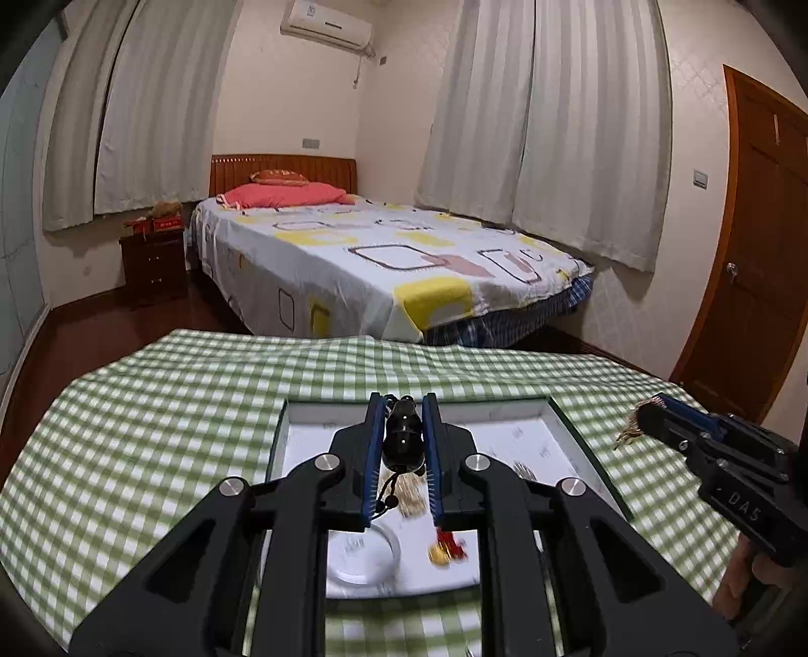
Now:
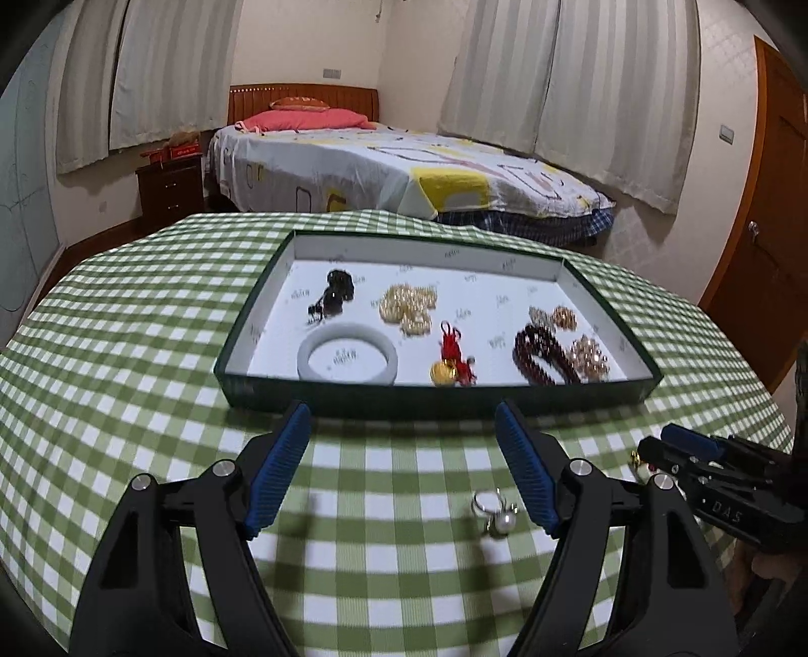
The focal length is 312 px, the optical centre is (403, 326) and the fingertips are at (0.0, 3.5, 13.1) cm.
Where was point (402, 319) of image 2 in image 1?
[400, 503]
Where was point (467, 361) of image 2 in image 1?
[459, 543]
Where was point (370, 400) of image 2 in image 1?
[384, 599]
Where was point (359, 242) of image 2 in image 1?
[351, 409]
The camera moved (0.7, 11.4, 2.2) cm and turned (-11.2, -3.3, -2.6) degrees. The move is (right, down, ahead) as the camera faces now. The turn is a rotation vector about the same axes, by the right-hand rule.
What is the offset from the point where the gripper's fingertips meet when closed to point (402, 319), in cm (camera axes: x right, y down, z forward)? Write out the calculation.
In image 1: (400, 503)
Lens distortion: too large to triangulate
Depth ≈ 25.2 cm
Right of the camera = (x − centre x) × depth / focal length = (402 − 403) × 25.2 / 312 = -0.1 cm
Down from the camera = (y − centre y) × depth / focal length = (319 − 326) × 25.2 / 312 = -0.6 cm
From the fingertips = (right, down, depth) − fingertips = (-0.1, -0.6, 25.2) − (0.0, 3.5, 13.1) = (-0.1, -4.1, 12.1) cm
If I closed now, would that point be between the fingertips? no
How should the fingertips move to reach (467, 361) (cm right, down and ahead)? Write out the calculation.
In image 1: (459, 543)
Lens distortion: too large to triangulate
Depth ≈ 21.6 cm
Right of the camera = (x − centre x) × depth / focal length = (467 − 403) × 21.6 / 312 = 4.4 cm
Down from the camera = (y − centre y) × depth / focal length = (361 − 326) × 21.6 / 312 = 2.4 cm
From the fingertips = (right, down, depth) − fingertips = (4.4, 2.4, 21.6) − (0.0, 3.5, 13.1) = (4.4, -1.1, 8.5) cm
If I closed now, would that point be between the fingertips? no
